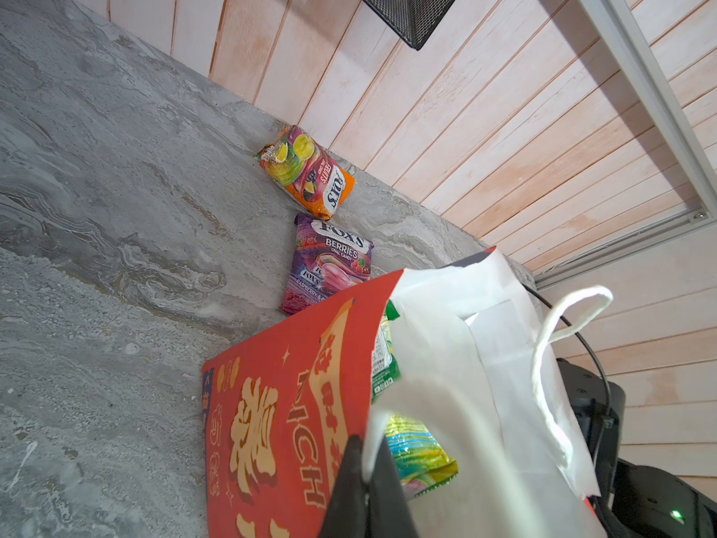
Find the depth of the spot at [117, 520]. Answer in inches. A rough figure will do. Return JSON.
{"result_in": 9}

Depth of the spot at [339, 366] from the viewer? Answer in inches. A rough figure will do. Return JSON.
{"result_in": 4}

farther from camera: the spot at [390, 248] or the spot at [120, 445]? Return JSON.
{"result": "spot at [390, 248]"}

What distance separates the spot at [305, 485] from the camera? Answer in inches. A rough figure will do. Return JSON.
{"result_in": 5}

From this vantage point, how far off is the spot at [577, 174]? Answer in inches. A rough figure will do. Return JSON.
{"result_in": 23}

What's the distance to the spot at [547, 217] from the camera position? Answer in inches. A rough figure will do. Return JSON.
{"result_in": 27}

